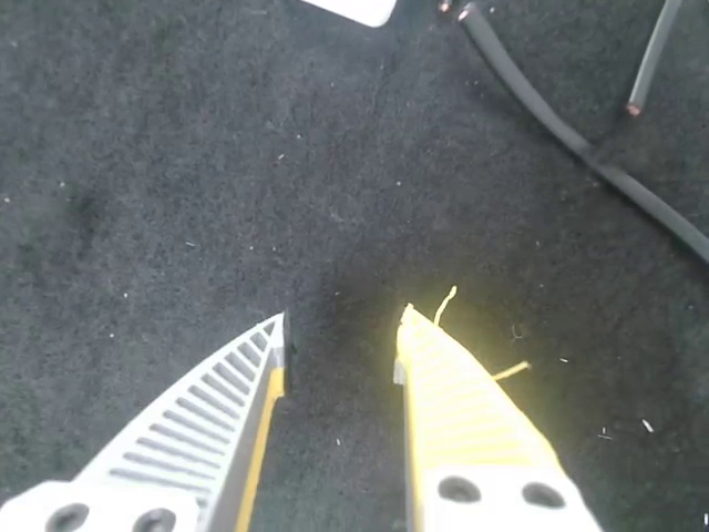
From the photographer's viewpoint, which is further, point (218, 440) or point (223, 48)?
point (223, 48)

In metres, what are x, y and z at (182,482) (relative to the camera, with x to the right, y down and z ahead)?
(-0.024, 0.034, 0.076)

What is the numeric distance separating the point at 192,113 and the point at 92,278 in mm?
53

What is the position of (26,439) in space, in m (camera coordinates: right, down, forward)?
(-0.092, 0.052, 0.146)

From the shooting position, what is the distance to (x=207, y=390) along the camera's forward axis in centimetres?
9.6

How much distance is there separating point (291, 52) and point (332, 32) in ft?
0.039

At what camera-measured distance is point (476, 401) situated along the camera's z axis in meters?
0.097

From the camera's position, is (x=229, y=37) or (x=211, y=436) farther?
(x=229, y=37)

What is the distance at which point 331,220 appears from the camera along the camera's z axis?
0.454 feet

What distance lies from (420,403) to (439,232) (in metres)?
0.056

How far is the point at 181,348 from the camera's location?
5.65 inches

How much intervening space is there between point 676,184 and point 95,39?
16.0 centimetres

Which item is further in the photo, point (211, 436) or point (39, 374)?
point (39, 374)

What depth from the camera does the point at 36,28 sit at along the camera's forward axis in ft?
0.427

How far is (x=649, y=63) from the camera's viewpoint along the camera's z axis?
0.437 feet

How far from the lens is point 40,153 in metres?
0.135

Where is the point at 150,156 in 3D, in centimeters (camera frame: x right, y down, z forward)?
(-5.1, -2.7, 13.5)

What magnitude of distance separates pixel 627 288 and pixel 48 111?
16.5cm

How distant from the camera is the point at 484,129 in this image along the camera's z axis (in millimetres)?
135

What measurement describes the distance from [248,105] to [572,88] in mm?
86

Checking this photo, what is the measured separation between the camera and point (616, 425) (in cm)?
14.9
